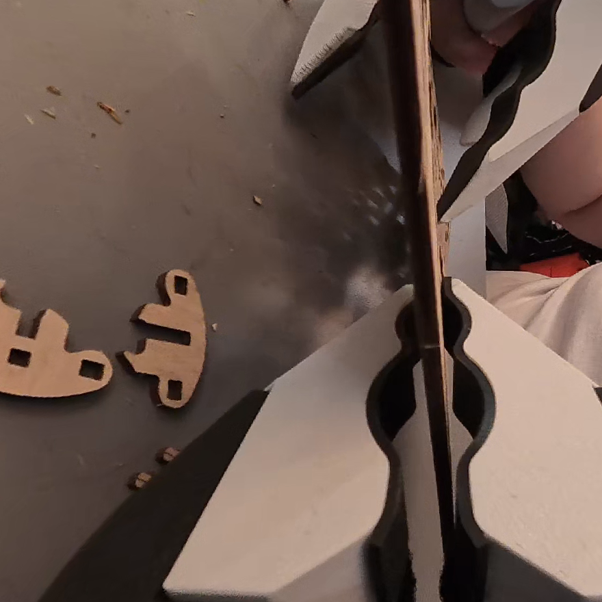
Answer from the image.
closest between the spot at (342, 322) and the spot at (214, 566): The spot at (214, 566).
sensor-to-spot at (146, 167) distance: 140 millimeters.
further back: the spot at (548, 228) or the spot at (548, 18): The spot at (548, 228).
